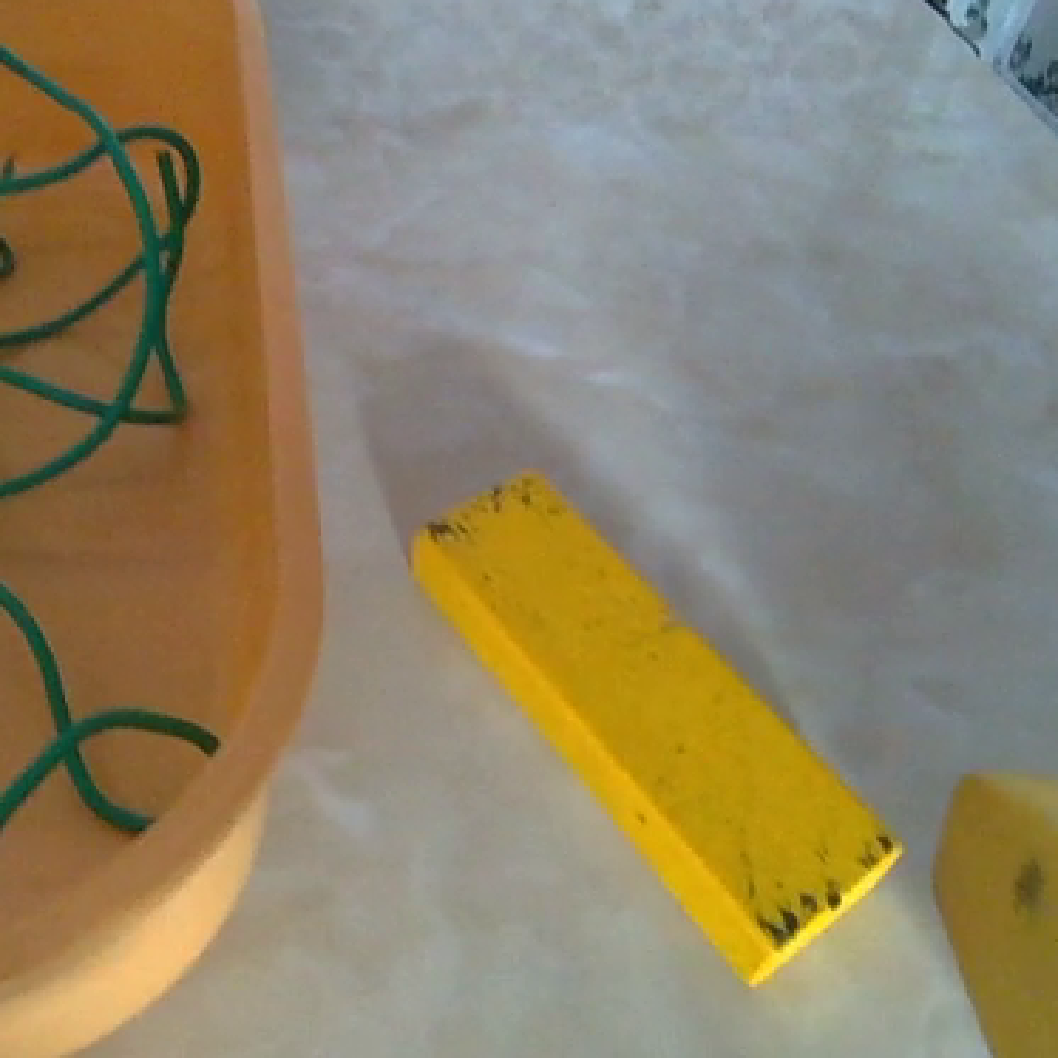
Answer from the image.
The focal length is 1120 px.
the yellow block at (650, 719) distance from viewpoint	17.9 centimeters
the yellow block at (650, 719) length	9.0 centimeters
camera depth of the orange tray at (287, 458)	14.8 centimeters
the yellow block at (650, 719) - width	3.1 centimeters
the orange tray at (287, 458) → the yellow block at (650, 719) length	7.7 centimeters
